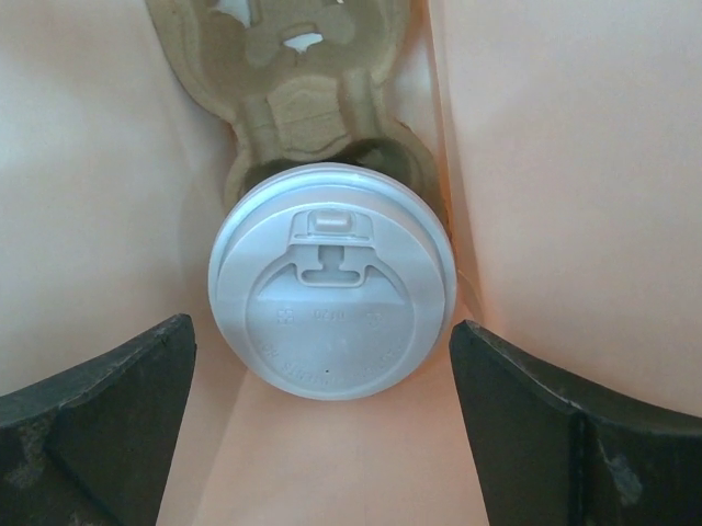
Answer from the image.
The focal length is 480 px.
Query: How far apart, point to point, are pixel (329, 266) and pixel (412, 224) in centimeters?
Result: 2.6cm
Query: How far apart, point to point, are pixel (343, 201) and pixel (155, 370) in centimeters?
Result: 6.4cm
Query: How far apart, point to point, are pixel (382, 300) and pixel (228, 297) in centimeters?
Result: 4.3cm
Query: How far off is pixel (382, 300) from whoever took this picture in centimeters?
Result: 13.4cm
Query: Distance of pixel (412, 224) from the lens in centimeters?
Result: 13.1cm
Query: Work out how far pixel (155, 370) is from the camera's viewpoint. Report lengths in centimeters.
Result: 11.3cm
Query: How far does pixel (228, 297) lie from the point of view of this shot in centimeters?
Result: 13.0cm
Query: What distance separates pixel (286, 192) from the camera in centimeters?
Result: 13.1cm
